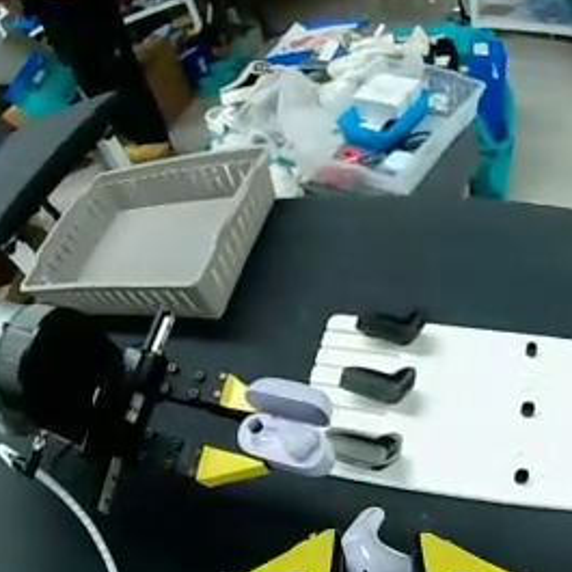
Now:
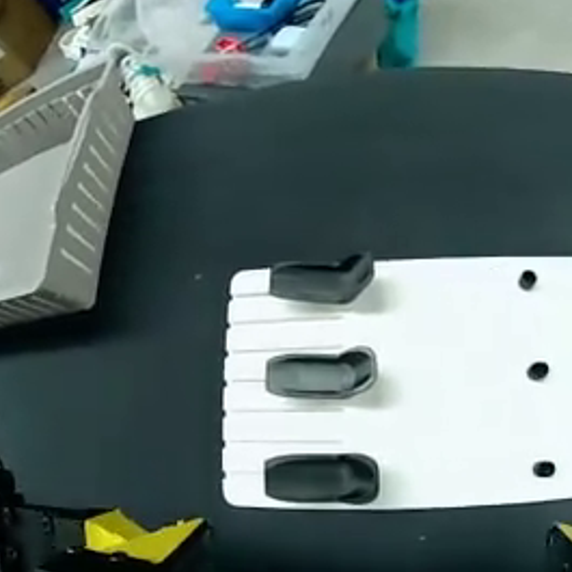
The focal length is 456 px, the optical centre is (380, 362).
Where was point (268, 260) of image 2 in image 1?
[357, 310]
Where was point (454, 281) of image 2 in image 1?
[480, 343]
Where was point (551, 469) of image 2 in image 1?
[526, 477]
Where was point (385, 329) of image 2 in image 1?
[426, 364]
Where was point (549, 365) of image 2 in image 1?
[536, 406]
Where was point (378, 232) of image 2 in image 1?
[439, 303]
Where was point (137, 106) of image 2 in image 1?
[274, 187]
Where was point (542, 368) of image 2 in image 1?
[531, 407]
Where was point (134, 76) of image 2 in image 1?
[271, 163]
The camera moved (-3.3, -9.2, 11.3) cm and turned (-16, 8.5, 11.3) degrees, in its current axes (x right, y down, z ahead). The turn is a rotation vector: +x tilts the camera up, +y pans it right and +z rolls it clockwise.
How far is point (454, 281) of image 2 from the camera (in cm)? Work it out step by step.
Same point in image 1: (480, 343)
Lens distortion: small
Without the rotation = (480, 343) rotated by (16, -8.5, -11.3) degrees = (396, 199)
Shift in y = 199 - 281 = -82 px
Pixels from centre = 199 - 362 = -163 px
Depth = (focal length * move down - pixels from centre * move ahead) / shift = (456 * (-9.2) - (-163) * 11.3) / (-82) = (-4195.2 - (-1841.9)) / (-82) = -2353.3 / (-82) = 28.7 cm
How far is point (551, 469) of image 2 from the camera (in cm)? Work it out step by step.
Same point in image 1: (526, 477)
Lens distortion: too large to triangulate
Depth ~ 26.0 cm
